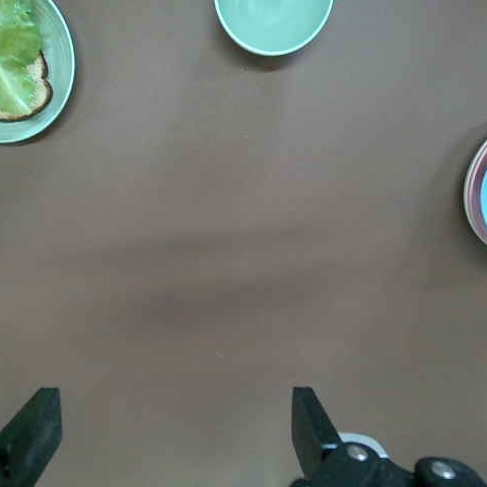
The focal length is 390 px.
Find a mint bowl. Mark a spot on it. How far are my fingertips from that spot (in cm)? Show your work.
Where the fingertips would meet: at (177, 396), depth ~ 16.4 cm
Mint bowl: at (272, 19), depth ~ 47.5 cm
Forward = object depth - fingertip depth = 47.5 - 16.4 = 31.1 cm
Right of the fingertips ~ 9.6 cm
Down from the fingertips ~ -34.0 cm
Straight-line distance = sqrt(forward**2 + right**2 + down**2) = sqrt(31.1**2 + 9.6**2 + (-34.0)**2) = 47.1 cm
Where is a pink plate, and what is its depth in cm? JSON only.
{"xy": [478, 193], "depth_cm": 51.6}
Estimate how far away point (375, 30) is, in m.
0.491
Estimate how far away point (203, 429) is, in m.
0.620
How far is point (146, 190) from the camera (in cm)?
53.3
